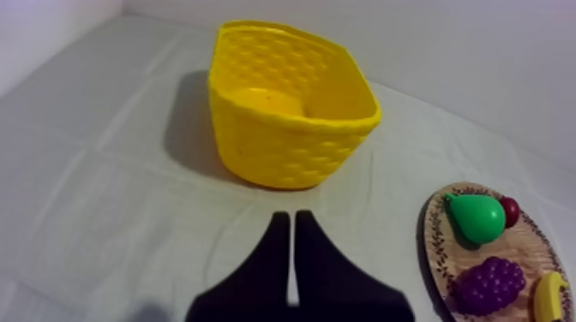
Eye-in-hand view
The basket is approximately 18 centimeters in width.
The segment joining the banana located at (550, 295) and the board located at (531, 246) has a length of 14 centimeters.
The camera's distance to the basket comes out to 32 centimeters.
